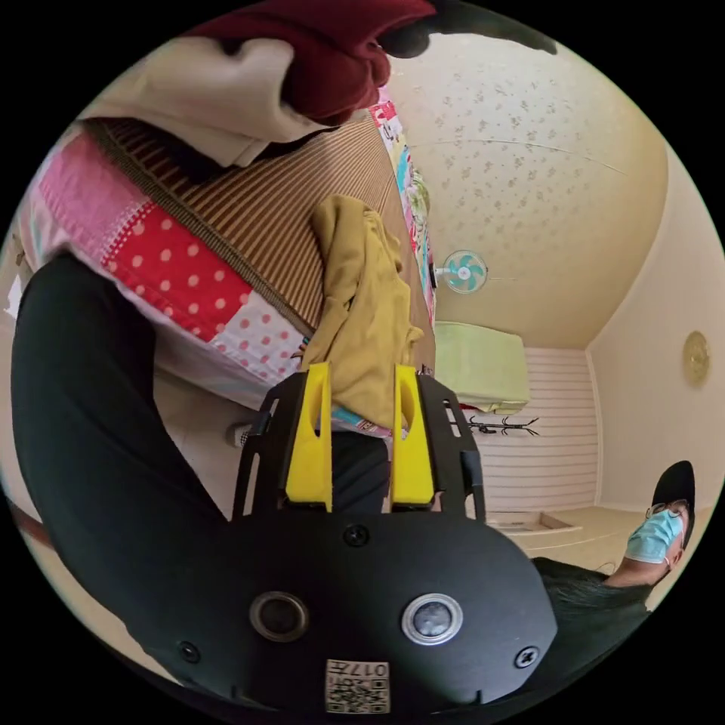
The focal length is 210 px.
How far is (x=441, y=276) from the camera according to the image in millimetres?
1588

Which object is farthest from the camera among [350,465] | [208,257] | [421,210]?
[421,210]

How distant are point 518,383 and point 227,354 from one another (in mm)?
2670

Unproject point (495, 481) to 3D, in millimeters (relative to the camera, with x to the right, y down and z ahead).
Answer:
(1532, 1318, 2038)

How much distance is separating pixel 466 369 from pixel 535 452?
1.391m

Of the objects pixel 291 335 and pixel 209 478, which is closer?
pixel 291 335

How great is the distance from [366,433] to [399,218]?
0.745m

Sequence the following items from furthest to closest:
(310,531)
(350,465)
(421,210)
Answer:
1. (421,210)
2. (350,465)
3. (310,531)

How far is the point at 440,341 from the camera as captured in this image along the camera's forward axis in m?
2.384

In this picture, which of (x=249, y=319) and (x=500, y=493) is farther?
(x=500, y=493)

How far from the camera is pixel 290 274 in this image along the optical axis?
189 mm

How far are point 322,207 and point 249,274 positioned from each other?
0.443ft

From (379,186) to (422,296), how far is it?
2.284 feet

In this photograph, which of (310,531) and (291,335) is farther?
(291,335)

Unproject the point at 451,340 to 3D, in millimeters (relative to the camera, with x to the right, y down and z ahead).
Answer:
(1011, -336, 2349)

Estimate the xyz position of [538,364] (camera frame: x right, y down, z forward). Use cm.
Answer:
(233.4, -6.5, 232.3)

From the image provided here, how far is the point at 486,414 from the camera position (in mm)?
2303

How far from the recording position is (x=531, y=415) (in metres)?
2.140

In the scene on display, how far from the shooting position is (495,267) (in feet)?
5.160

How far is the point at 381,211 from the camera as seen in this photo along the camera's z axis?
1.547 feet

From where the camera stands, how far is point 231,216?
0.122 m

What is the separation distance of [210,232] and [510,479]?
296.2 centimetres

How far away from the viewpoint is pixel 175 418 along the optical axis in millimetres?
520
